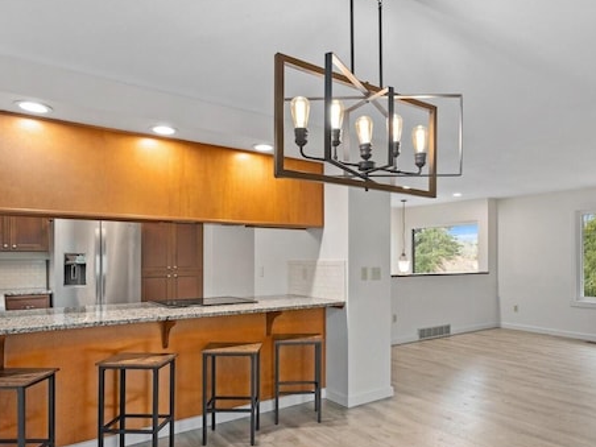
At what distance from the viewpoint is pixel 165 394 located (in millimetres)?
3194

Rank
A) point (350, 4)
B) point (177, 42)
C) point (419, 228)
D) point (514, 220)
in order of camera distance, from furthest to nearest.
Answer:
point (419, 228)
point (514, 220)
point (177, 42)
point (350, 4)

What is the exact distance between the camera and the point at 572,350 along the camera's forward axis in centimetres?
571

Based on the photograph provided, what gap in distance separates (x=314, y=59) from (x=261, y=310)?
1752 mm

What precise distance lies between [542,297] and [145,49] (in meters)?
6.93

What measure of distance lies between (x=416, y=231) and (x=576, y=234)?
3.45m

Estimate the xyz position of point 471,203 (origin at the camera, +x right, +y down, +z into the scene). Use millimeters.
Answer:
(3190, -354, 8061)

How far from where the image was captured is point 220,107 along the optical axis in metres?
3.27

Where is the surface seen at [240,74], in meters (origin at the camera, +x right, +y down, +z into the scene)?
(-0.33, -0.88, 2.77)

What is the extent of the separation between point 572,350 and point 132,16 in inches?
247

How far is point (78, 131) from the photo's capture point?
3.02 meters

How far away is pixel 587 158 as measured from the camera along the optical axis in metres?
4.63

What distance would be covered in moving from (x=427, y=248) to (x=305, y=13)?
795 centimetres

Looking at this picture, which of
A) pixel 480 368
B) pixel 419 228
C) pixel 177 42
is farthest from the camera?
pixel 419 228

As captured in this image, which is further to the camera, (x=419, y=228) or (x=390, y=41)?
(x=419, y=228)

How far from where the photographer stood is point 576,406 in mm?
3535

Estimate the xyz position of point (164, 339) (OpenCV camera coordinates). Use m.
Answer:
(-0.93, 0.82, 3.17)

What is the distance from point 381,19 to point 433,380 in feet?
11.9

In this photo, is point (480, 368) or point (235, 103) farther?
point (480, 368)

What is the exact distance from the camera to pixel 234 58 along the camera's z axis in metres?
2.56

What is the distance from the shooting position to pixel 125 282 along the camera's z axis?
5.06 metres

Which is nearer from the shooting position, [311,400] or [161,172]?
[161,172]

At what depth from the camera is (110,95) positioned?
284 centimetres
